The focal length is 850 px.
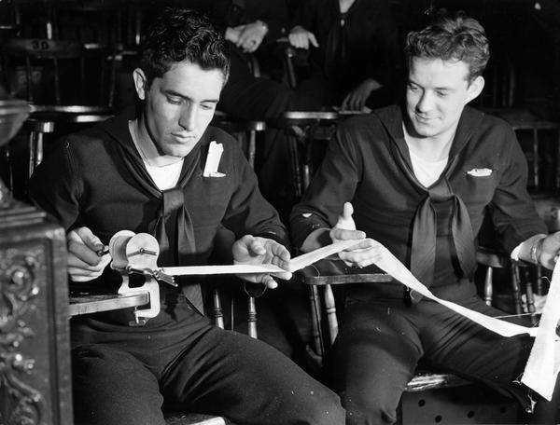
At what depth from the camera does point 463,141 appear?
2996mm

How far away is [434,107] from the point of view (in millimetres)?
2881

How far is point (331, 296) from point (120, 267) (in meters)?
0.95

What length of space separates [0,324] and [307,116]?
8.89 ft

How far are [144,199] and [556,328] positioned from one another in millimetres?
1387

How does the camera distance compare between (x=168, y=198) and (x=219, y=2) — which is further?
(x=219, y=2)

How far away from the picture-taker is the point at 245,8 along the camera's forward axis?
510cm

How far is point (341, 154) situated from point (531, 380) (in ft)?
3.25

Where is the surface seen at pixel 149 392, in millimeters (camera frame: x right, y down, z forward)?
(-346, 479, 2254)

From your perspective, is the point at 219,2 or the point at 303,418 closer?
the point at 303,418

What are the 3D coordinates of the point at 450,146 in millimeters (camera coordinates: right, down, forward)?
(606, -234, 3021)

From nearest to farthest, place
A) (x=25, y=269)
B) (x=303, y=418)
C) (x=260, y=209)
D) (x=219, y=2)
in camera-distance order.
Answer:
(x=25, y=269), (x=303, y=418), (x=260, y=209), (x=219, y=2)

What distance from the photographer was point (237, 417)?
7.66 ft

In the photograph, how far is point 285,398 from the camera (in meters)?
2.31

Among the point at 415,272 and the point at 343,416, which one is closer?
the point at 343,416

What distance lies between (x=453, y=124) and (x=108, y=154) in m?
1.21

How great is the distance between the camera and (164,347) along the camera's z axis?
2.46 m

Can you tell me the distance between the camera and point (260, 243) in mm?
2551

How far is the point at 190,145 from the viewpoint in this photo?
8.28 feet

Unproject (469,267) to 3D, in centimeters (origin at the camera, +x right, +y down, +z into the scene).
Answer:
(67, 19, 300)

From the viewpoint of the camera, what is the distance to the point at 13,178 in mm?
4090

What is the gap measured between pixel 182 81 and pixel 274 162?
7.39 feet

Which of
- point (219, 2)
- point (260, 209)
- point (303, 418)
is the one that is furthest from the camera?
point (219, 2)
